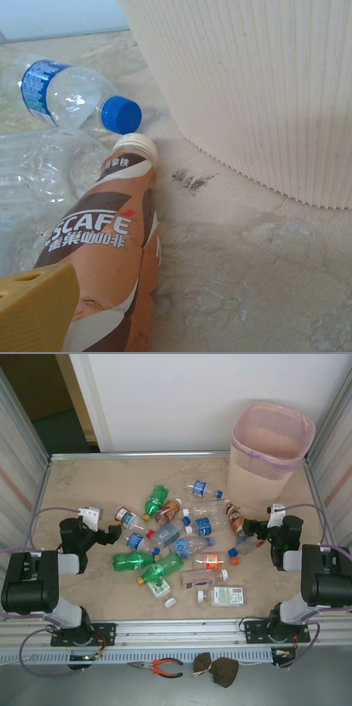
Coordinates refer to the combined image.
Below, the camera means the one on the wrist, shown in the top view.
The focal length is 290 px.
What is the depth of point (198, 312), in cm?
15.4
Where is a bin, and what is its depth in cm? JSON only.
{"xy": [302, 95], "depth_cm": 11.8}
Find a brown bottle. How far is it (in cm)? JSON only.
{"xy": [108, 249], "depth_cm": 12.3}
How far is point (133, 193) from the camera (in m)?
0.160
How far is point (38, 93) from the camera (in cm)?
25.0
